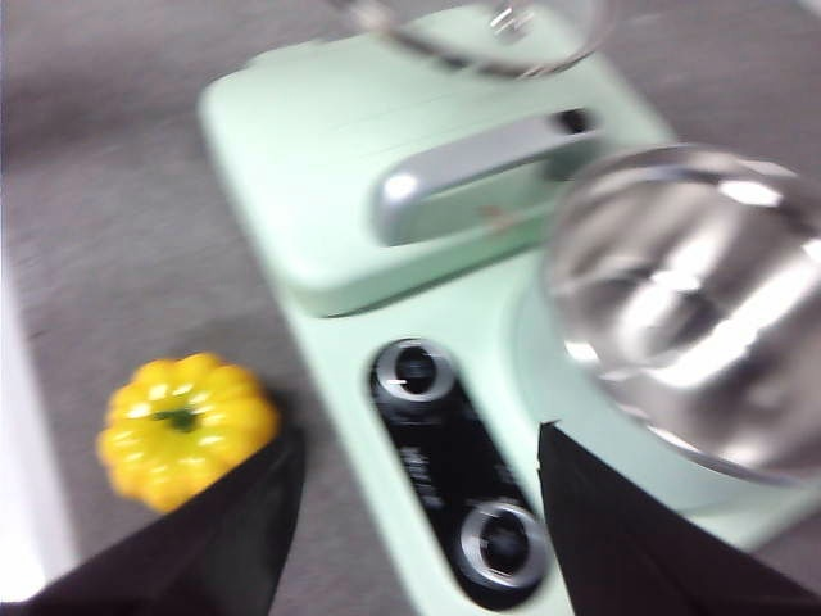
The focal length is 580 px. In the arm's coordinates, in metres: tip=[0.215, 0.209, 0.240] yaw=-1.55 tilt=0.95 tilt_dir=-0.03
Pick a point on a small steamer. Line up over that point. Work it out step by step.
Small steamer: at (693, 309)
Spot straight below the gripper: (392, 569)
Gap right in the image ≈ 0.144 m
Gap up in the image ≈ 0.116 m
Image right, in the arm's axes = (cos(yaw), sin(yaw)) = (cos(-1.55), sin(-1.55)) = (0.021, -1.000)
Image up, in the arm's axes = (-sin(yaw), cos(yaw)) = (1.000, 0.021)
Move = gap right × image right + gap up × image up = 0.144 × (0.021, -1.000) + 0.116 × (1.000, 0.021) = (0.119, -0.142) m
Target = tip + move = (0.215, 0.209) + (0.119, -0.142) = (0.334, 0.067) m
Length of the move = √(0.119² + (-0.142)²) = 0.185 m
Already lined up (within 0.02 m)? 0.185 ≥ 0.02, so no
